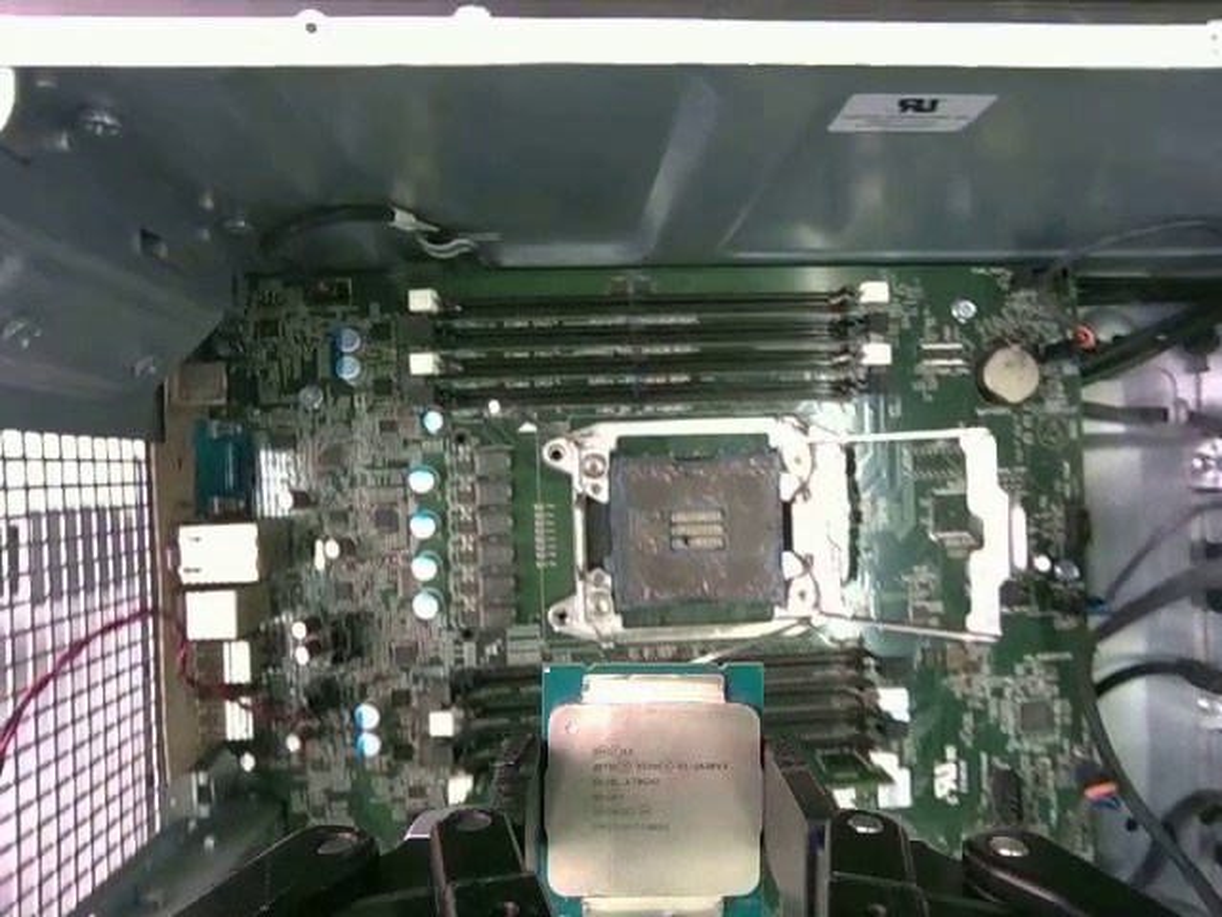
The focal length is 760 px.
Prompt: What is the camera-relative position of the cpu, in millimetres, with the axes x right, y forward, z up?
Response: (9, 149, -61)

Prompt: Taking the camera as the origin, where is the empty socket? Express it as x, y, z in millimetres along x right, y forward, z up.
Response: (29, 259, -20)

